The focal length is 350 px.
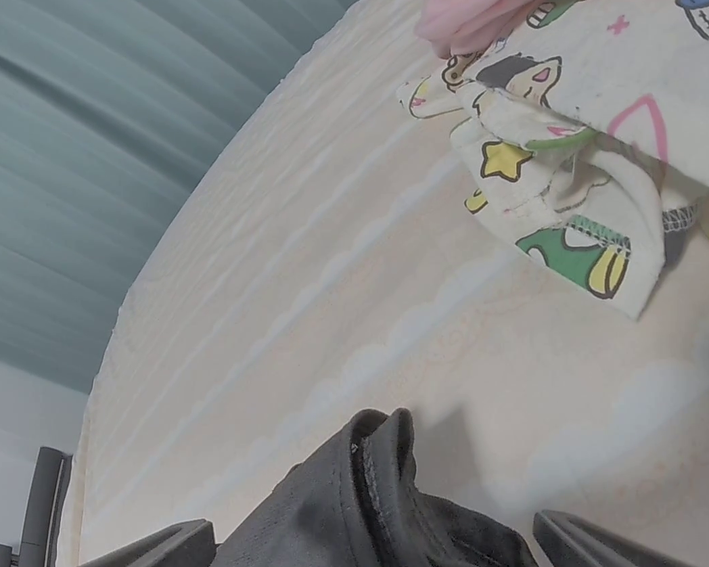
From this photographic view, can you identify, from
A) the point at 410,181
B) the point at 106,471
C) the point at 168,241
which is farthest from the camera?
the point at 168,241

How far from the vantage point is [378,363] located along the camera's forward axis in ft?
0.50

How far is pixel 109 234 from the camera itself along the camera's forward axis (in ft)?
4.66

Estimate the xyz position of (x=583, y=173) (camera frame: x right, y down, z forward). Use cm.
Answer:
(7.6, -4.0, 10.5)

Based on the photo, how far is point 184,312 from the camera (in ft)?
1.43

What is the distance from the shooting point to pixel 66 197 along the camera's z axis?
126.5 centimetres

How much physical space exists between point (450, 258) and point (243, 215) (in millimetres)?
344

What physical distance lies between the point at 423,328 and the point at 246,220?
0.33m

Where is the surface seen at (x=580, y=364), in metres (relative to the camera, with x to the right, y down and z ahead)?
(0.068, 0.022, 0.092)

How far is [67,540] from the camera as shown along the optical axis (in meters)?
0.51

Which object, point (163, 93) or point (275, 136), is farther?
point (163, 93)

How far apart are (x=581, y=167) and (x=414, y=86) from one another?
171mm

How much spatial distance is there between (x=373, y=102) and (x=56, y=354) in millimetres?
2375

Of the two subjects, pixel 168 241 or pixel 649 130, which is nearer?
pixel 649 130

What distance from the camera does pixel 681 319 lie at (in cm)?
7.7

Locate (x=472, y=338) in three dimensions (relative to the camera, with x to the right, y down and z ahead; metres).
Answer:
(0.044, 0.019, 0.124)

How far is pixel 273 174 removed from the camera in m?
0.43

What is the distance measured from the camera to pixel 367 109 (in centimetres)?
32.0

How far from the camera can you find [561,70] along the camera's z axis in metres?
0.10

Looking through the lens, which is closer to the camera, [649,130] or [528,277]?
[649,130]

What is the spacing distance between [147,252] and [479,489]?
1.76m

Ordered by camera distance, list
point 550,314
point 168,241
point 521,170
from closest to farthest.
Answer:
point 550,314 < point 521,170 < point 168,241

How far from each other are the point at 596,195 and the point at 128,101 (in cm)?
152.9
